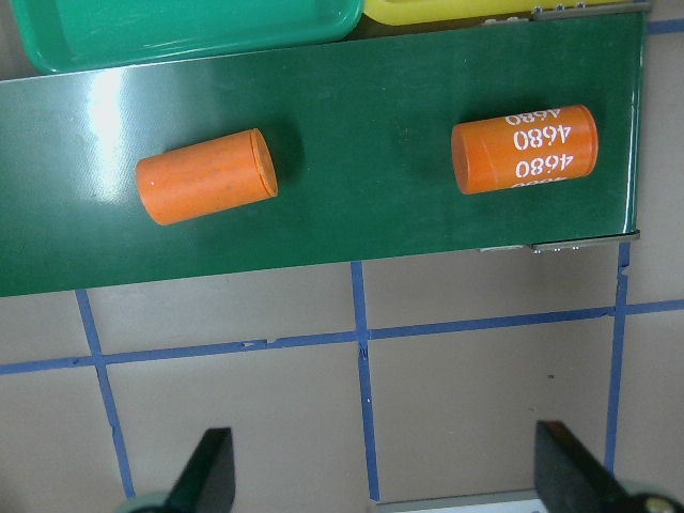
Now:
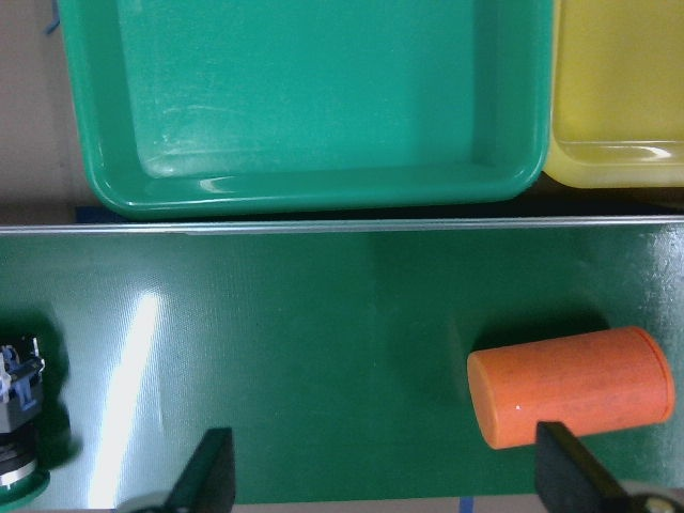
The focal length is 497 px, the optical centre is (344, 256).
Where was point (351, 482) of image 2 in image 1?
[239, 260]
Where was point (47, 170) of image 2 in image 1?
[2, 58]
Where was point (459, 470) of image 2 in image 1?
[318, 246]
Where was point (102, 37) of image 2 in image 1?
out of view
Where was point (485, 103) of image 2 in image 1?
out of view
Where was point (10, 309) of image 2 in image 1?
out of view
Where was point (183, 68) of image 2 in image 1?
out of view
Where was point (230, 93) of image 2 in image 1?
out of view
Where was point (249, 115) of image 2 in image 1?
out of view
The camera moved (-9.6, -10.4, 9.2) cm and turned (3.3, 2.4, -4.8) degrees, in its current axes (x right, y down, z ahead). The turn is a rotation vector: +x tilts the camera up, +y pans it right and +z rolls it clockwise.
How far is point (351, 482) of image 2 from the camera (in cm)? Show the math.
In image 1: (239, 260)
Lens distortion: small
Corrected for the turn = (239, 260) rotated by (-3.3, -2.4, 4.8) degrees = (216, 279)
Shift in y = 279 - 482 = -203 px
Pixels from centre = 279 - 256 = 23 px
Depth = (focal length * move down - pixels from centre * move ahead) / shift = (497 * (-10.4) - 23 * 9.2) / (-203) = (-5168.8 - 211.6) / (-203) = -5380.4 / (-203) = 26.5 cm
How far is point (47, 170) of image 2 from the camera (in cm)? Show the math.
In image 1: (2, 58)
Lens distortion: small
Corrected for the turn = (2, 58) rotated by (-3.3, -2.4, 4.8) degrees = (-4, 57)
Shift in y = 57 - 170 = -113 px
Pixels from centre = 57 - 256 = -199 px
Depth = (focal length * move down - pixels from centre * move ahead) / shift = (497 * (-10.4) - (-199) * 9.2) / (-113) = (-5168.8 - (-1830.8)) / (-113) = -3338 / (-113) = 29.5 cm
